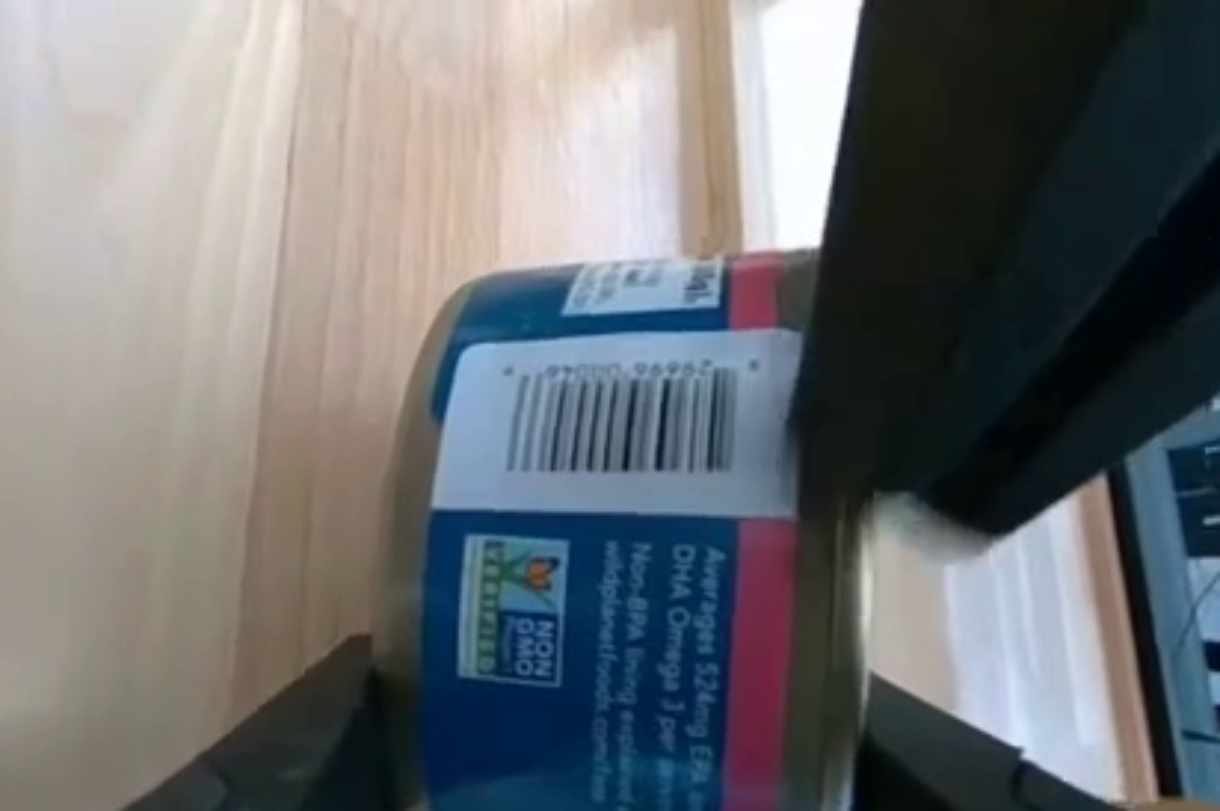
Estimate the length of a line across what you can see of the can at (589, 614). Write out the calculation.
True size ≈ 4.4 cm
Endpoints: (377, 614), (866, 614)
Size in pixels = 866 - 377 = 489 px
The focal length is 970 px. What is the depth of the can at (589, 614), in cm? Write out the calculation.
Depth = focal length × true size / size in pixels = 970 × 4.4 / 489 = 8.7 cm
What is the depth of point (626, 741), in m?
0.083
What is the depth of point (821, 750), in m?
0.079
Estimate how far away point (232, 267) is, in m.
0.132
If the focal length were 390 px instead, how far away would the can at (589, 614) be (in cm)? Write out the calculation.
Depth = focal length × true size / size in pixels = 390 × 4.4 / 489 = 3.5 cm
